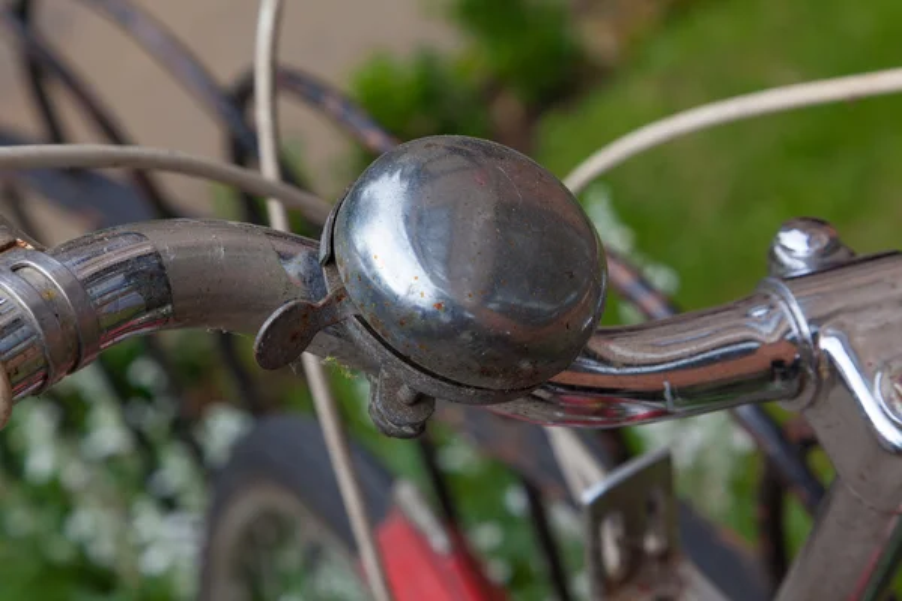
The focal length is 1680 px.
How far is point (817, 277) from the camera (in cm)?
38.5
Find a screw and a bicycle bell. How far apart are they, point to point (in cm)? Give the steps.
Screw: pixel (806, 248), depth ≈ 39.1 cm
Bicycle bell: pixel (456, 277), depth ≈ 32.9 cm
Gap across the image ≈ 8.2 cm
Depth gap = 39.1 - 32.9 = 6.2 cm
Total distance = sqrt(gap across the image^2 + depth gap^2) = sqrt(8.2^2 + 6.2^2) = 10.3 cm
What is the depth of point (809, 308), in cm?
38.0
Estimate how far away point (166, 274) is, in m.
0.350
